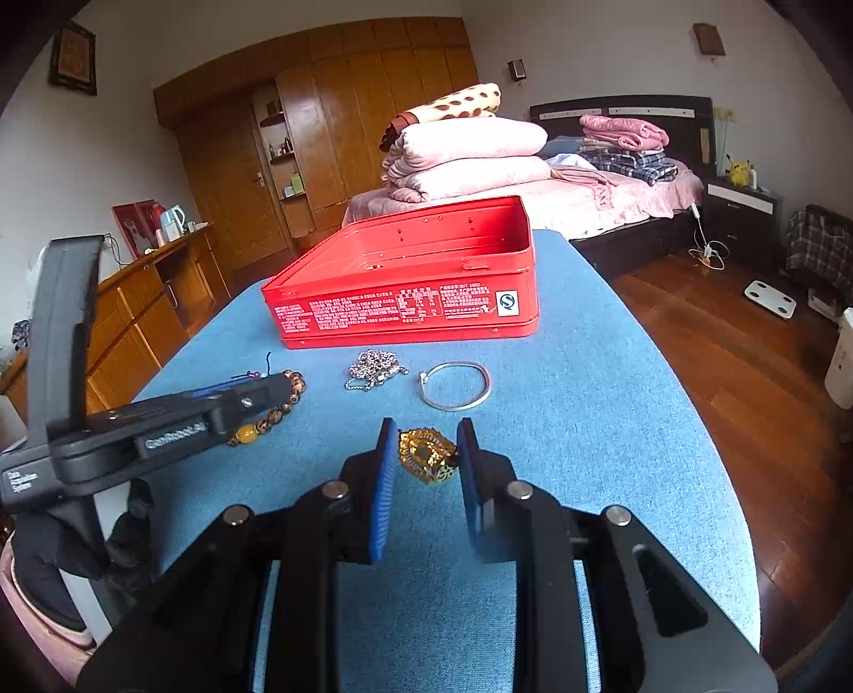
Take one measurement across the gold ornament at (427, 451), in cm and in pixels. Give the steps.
True size ≈ 2.1 cm
Edge pixels: (427, 427), (427, 484)
Apparent size = 484 - 427 = 57 px
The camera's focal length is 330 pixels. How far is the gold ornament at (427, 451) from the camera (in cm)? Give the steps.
Depth = focal length * true size / apparent size = 330 * 2.1 / 57 = 12.2 cm
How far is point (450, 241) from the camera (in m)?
0.44
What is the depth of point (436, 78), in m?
2.79
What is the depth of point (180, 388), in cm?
30.2
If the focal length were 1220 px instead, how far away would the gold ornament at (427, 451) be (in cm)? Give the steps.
Depth = focal length * true size / apparent size = 1220 * 2.1 / 57 = 44.9 cm
